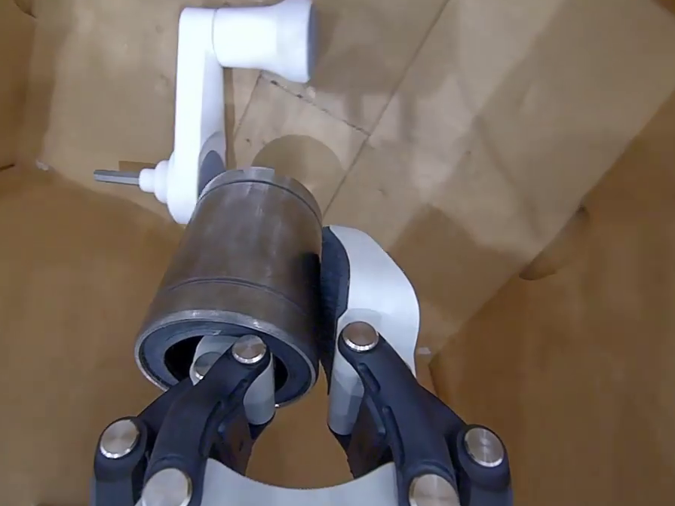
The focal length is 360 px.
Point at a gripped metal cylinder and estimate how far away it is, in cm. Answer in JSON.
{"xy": [242, 272], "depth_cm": 9.8}
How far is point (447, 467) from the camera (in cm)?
6.3
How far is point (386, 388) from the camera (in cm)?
7.7
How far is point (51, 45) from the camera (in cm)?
17.1
